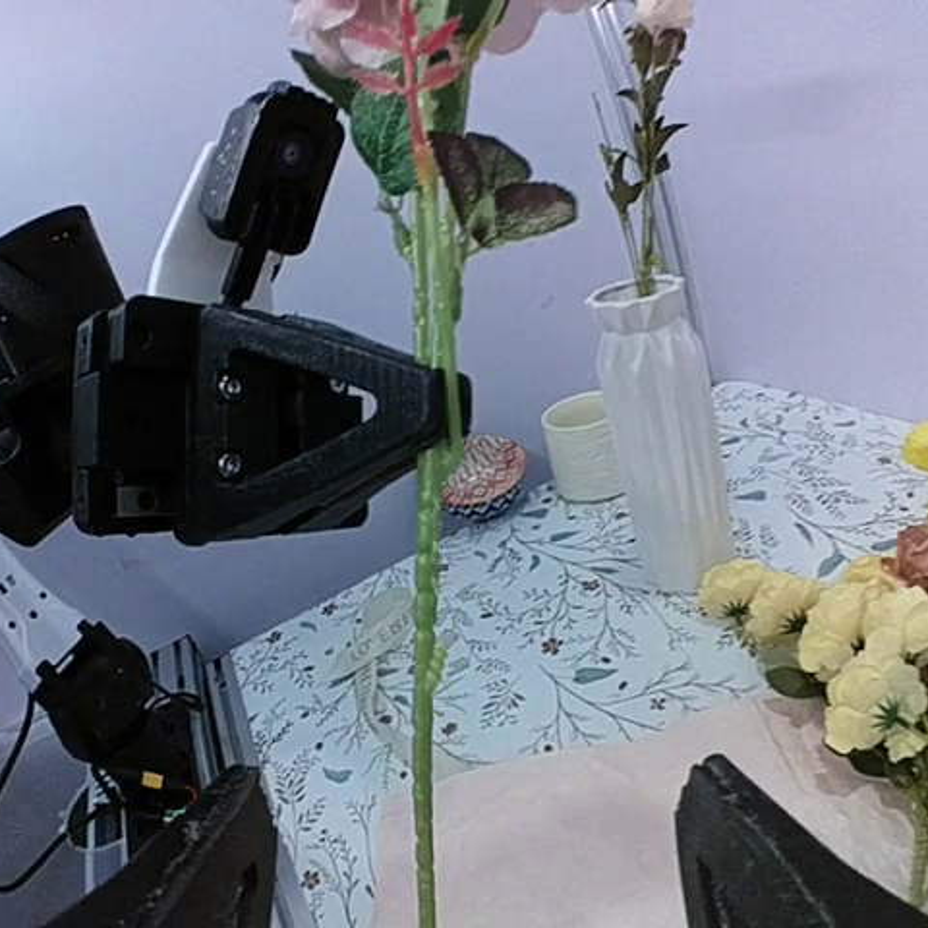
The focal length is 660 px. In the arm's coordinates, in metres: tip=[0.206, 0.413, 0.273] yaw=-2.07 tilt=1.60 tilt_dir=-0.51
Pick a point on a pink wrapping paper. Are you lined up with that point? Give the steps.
Pink wrapping paper: pixel (551, 840)
Where the gripper would land if lowered vertically: below the picture
Offset right in the picture: about -0.032 m
Offset up in the picture: about 0.156 m
Picture right, in the arm's axes = (cos(yaw), sin(yaw)) = (cos(-2.07), sin(-2.07)) = (-0.479, -0.878)
Picture up, in the arm's axes = (-sin(yaw), cos(yaw)) = (0.878, -0.479)
Move = offset right * picture right + offset up * picture up = -0.032 * (-0.479, -0.878) + 0.156 * (0.878, -0.479) = (0.152, -0.047) m
Target = tip + move = (0.206, 0.413) + (0.152, -0.047) = (0.358, 0.366) m
Length of the move = sqrt(0.152^2 + (-0.047)^2) = 0.159 m
Lined up (within 0.02 m)? 0.159 >= 0.02, so no
